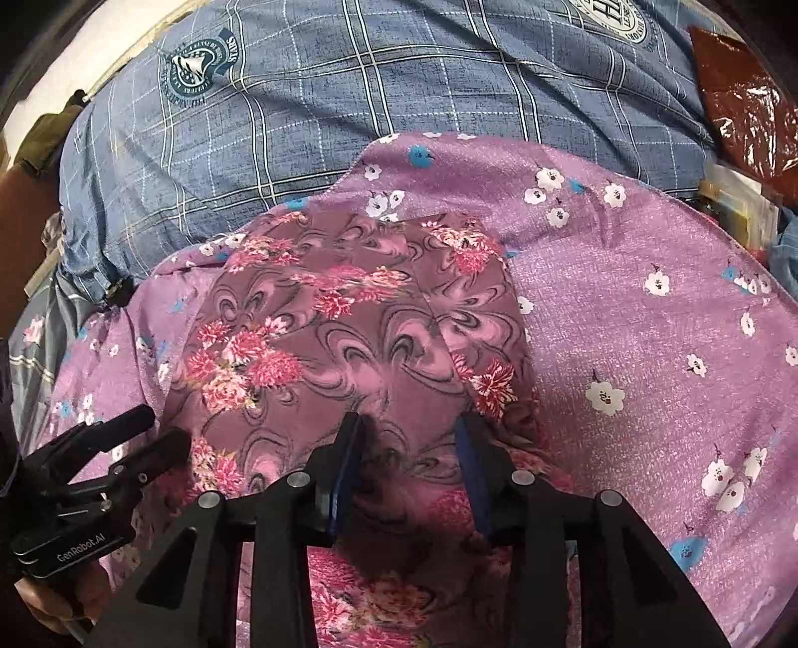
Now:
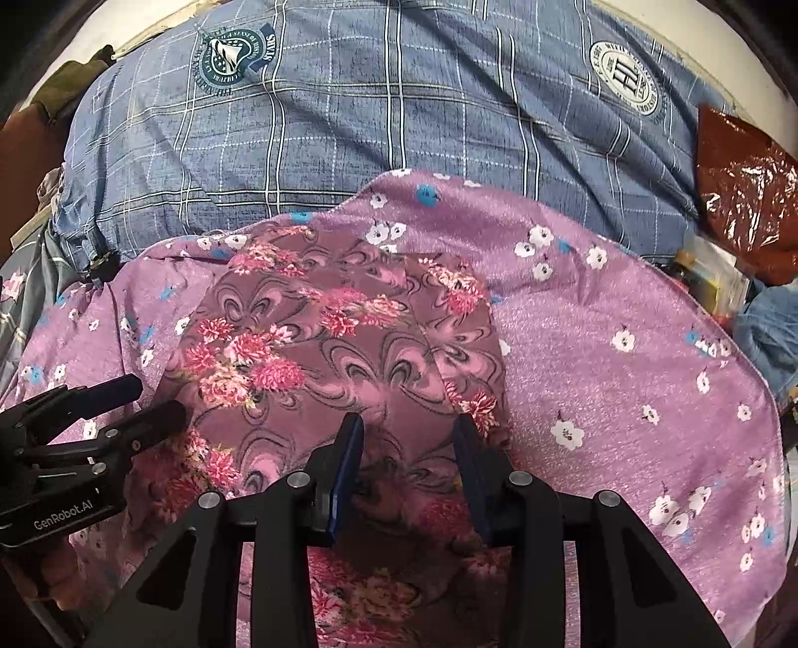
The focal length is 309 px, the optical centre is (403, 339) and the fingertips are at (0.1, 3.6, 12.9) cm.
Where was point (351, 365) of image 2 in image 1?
[348, 348]
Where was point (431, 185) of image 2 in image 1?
[422, 145]
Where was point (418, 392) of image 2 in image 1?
[422, 370]
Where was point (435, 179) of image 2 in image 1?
[426, 138]
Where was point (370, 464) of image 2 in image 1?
[371, 459]
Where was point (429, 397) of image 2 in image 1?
[434, 375]
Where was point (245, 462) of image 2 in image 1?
[247, 465]
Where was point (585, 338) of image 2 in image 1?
[615, 284]
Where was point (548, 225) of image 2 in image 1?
[556, 166]
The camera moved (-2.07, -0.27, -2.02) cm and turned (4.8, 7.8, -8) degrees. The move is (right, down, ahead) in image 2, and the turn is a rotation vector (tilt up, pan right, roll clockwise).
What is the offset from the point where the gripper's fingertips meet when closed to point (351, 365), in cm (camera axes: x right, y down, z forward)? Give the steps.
In image 1: (348, 348)
Lens distortion: small
Without the rotation = (348, 348) rotated by (-4.8, -7.8, 8) degrees = (300, 364)
Shift in x = 300 - 351 = -51 px
Pixels from centre = 300 - 403 = -103 px
Depth = (focal length * move right - pixels from centre * move ahead) / shift = (309 * (-2.07) - (-103) * (-2.02)) / (-51) = (-639.63 - 208.06) / (-51) = -847.69 / (-51) = 16.6 cm
Right of the camera = (x - centre x) * depth / focal length = (351 - 403) * 16.6 / 309 = -2.8 cm
Down from the camera = (y - centre y) * depth / focal length = (365 - 339) * 16.6 / 309 = 1.4 cm
From the fingertips = (right, down, depth) - fingertips = (-2.8, 1.4, 16.6) - (0.1, 3.6, 12.9) = (-2.9, -2.2, 3.7) cm
Between the fingers? no
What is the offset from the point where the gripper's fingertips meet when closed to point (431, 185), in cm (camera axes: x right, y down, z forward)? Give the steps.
In image 1: (422, 145)
Lens distortion: too large to triangulate
Depth ~ 27.8 cm
Right of the camera ~ 2.8 cm
Down from the camera ~ -15.4 cm
From the fingertips = (right, down, depth) - fingertips = (2.8, -15.4, 27.8) - (0.1, 3.6, 12.9) = (2.7, -19.0, 14.9) cm
Between the fingers? no
